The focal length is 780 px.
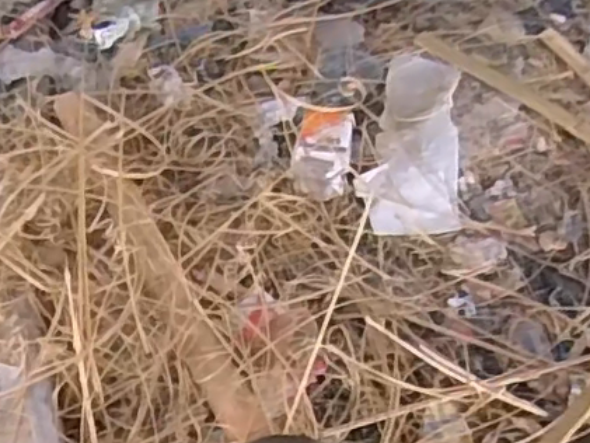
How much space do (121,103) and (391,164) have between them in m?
0.330

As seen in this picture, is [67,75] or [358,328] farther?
[67,75]

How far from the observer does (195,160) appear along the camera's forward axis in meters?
0.885

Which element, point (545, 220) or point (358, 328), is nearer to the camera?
point (358, 328)

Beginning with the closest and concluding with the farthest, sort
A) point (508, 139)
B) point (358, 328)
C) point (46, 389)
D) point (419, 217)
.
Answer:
point (46, 389) < point (358, 328) < point (419, 217) < point (508, 139)

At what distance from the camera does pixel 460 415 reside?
0.790 meters

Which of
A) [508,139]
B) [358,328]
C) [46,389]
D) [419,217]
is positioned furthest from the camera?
[508,139]

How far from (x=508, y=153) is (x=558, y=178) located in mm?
68

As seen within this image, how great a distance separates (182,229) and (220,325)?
4.54 inches

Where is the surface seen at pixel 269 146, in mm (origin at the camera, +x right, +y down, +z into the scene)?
(-32, -86, 942)

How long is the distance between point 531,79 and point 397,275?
368 millimetres

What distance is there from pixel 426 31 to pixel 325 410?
54.9 cm

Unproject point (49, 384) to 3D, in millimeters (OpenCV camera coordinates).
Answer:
(-215, 142, 657)

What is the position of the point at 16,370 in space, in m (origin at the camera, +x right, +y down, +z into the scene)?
(-0.243, 0.129, 0.655)

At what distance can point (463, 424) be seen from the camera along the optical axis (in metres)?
0.786

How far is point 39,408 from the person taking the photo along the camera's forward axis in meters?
0.649

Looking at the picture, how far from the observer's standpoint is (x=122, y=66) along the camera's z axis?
99.3cm

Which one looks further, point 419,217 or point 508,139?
point 508,139

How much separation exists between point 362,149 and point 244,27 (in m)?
0.250

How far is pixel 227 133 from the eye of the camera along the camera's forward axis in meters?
0.929

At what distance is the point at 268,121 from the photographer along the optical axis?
0.947 metres

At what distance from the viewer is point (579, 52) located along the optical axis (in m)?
1.095

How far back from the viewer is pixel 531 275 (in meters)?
0.900
